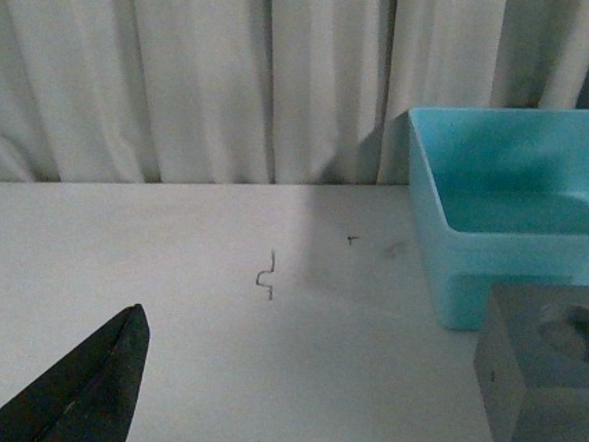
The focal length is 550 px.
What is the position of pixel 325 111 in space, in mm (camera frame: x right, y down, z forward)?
(34, -119, 590)

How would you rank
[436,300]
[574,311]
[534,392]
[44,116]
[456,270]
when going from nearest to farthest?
[534,392] → [574,311] → [456,270] → [436,300] → [44,116]

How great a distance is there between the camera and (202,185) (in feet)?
2.170

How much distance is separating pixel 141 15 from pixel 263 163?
21.0 cm

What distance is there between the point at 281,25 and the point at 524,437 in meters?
0.405

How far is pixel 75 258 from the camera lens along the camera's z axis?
1.807ft

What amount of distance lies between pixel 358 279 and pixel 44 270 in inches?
11.83

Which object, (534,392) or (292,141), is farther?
(292,141)

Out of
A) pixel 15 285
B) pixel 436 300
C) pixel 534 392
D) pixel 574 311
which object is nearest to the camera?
pixel 534 392

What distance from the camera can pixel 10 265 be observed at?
543mm

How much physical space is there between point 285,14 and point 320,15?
3.3cm

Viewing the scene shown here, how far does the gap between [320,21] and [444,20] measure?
0.391 ft

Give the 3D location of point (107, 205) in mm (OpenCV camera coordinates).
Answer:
(-212, -19, 631)

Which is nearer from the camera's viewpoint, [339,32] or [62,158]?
[339,32]

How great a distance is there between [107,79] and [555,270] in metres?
0.465

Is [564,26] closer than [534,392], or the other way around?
[534,392]

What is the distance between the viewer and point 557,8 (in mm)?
532

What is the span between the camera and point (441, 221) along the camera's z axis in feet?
1.315

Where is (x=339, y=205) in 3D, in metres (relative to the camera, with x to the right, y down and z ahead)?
(0.051, -0.018, 0.619)

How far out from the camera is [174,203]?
2.069 feet

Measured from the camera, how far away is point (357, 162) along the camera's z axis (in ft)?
2.088

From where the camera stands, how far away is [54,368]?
8.3 centimetres

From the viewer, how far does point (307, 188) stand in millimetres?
650
